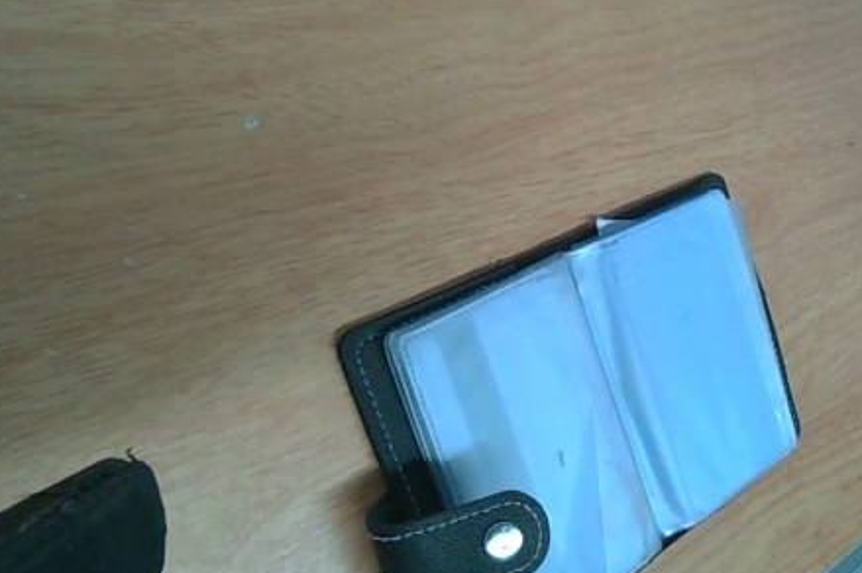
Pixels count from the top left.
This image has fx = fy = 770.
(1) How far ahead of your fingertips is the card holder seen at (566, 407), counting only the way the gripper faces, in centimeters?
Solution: 10.6
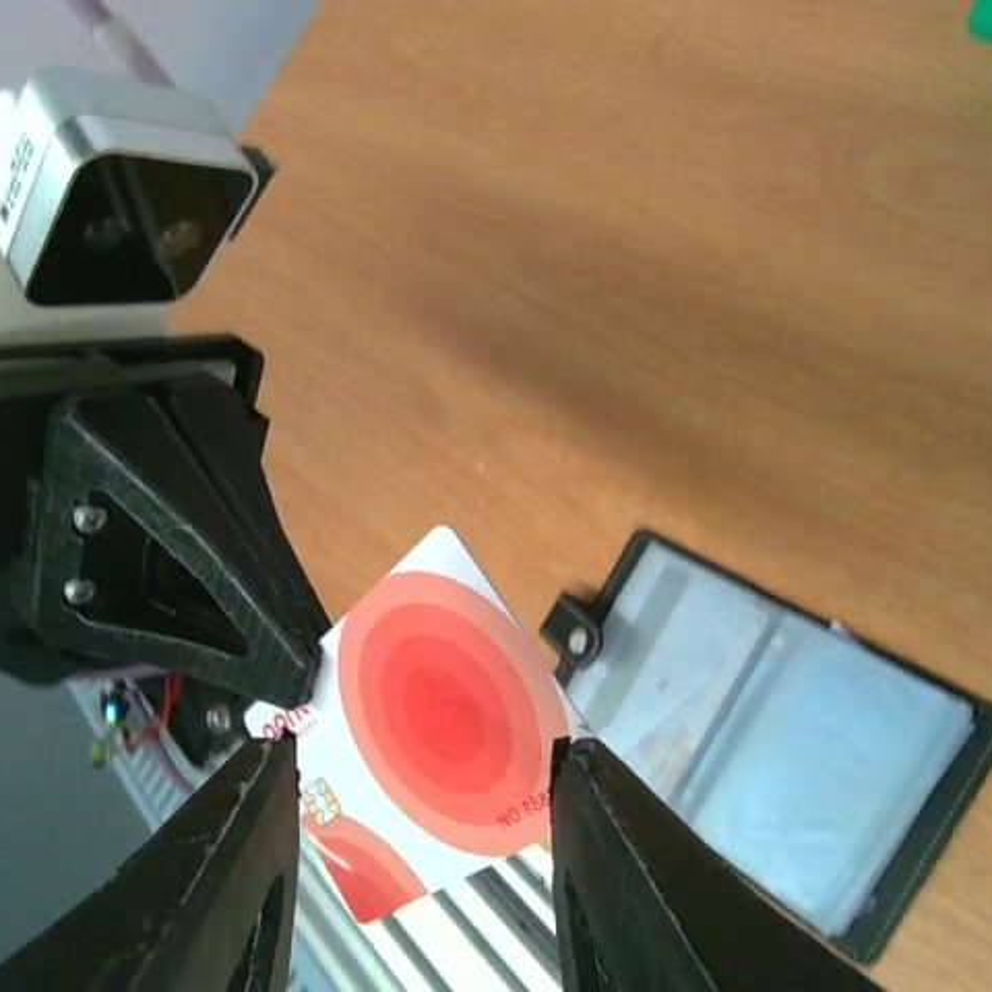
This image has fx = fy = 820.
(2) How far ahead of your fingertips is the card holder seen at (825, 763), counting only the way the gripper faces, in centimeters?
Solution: 15.7
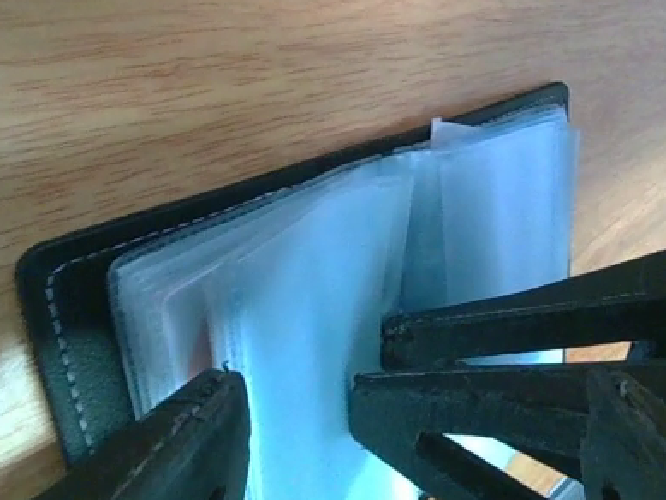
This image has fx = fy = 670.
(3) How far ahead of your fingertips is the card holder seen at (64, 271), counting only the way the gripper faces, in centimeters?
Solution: 1.5
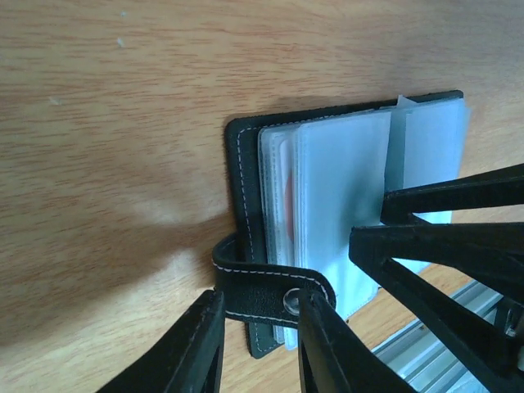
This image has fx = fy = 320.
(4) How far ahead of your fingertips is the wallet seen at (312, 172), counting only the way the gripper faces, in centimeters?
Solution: 3.8
